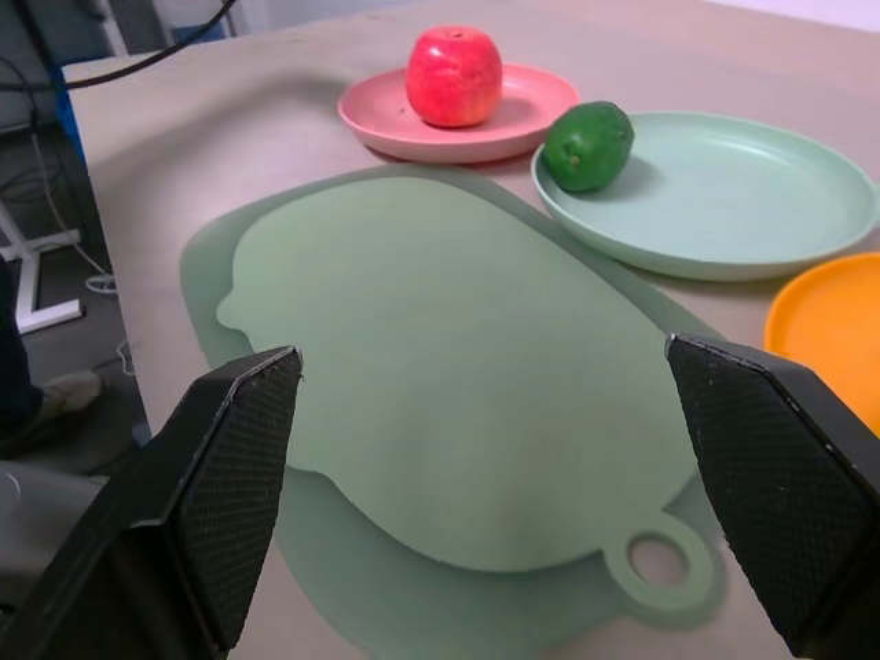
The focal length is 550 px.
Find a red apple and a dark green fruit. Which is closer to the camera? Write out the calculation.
Red apple: pixel (454, 72), depth ≈ 40.4 cm
Dark green fruit: pixel (587, 145), depth ≈ 32.9 cm
Compare the depths: 32.9 < 40.4
Closer: dark green fruit
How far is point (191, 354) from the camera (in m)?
0.26
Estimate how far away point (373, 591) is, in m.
0.17
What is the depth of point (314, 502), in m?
0.20
